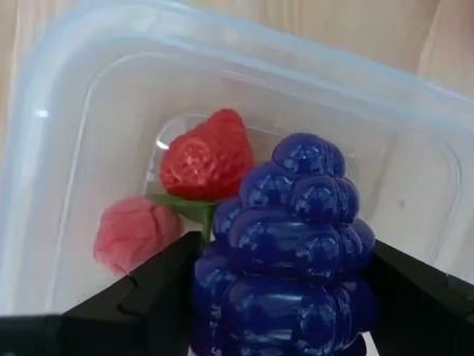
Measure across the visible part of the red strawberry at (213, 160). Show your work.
Physical span ~ 3.1 cm
Endpoints: (165, 191), (248, 138)
Span in pixels = sqrt((248 - 165)**2 + (191 - 138)**2) = 98 px
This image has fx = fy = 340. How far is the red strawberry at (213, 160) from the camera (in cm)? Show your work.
Distance = focal length * physical span / span in pixels = 340 * 3.1 / 98 = 10.8 cm
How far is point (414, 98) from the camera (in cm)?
12.8
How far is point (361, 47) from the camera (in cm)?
12.1
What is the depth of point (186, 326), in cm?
8.3
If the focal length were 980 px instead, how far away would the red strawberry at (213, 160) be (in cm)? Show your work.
Distance = focal length * physical span / span in pixels = 980 * 3.1 / 98 = 31.0 cm
